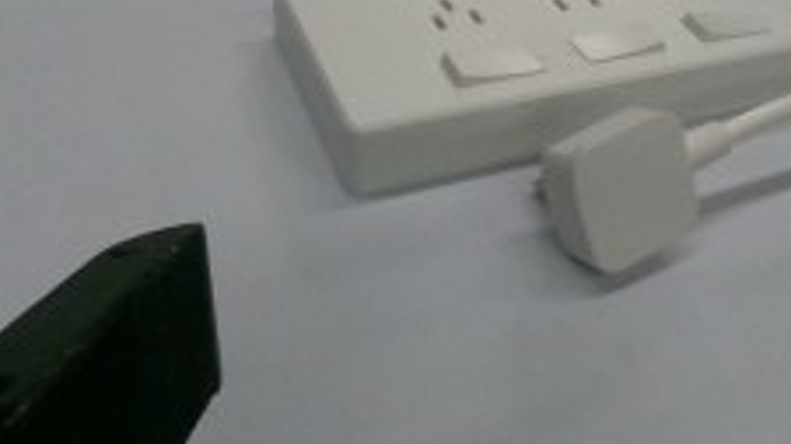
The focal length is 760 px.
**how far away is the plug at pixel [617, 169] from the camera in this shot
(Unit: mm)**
About 191 mm

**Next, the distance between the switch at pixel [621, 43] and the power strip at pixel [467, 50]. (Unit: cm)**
About 4.9 cm

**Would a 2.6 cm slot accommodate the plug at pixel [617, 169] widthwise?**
No

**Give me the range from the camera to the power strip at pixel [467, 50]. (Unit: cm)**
About 23.1 cm

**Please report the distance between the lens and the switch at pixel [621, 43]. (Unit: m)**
About 0.240 m

